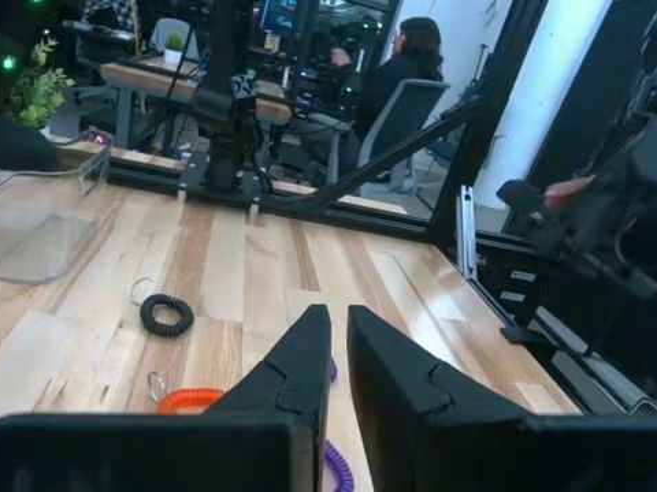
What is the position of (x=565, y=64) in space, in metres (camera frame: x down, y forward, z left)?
(-1.151, 2.905, -1.502)

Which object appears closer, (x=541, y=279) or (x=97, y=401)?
(x=97, y=401)

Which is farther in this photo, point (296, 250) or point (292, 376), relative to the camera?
point (296, 250)

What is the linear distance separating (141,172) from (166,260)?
243mm

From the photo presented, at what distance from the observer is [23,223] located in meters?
0.42

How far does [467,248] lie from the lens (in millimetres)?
671

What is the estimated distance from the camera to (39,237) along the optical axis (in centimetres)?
43.3

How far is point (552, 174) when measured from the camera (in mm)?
2880

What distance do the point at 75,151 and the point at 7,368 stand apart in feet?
0.69

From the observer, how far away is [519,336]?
0.51 metres

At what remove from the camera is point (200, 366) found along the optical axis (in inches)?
13.28

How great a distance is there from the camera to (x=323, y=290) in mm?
502

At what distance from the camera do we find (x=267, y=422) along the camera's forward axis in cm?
3.5

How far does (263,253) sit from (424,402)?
49.7 centimetres

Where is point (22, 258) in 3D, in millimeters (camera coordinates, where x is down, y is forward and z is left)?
(12, 396, 288)

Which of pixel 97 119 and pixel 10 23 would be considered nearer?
pixel 10 23

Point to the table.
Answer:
[297,280]

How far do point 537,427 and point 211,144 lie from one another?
0.63m
